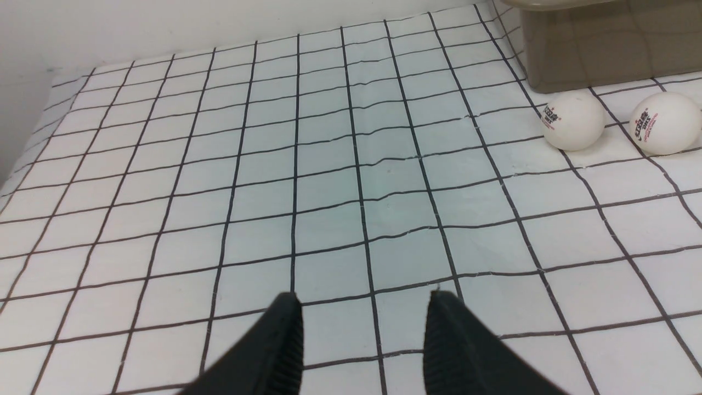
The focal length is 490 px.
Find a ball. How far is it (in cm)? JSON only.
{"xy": [666, 117], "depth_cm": 30.9}
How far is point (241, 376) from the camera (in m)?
0.079
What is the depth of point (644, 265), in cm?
27.4
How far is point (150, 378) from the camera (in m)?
0.273
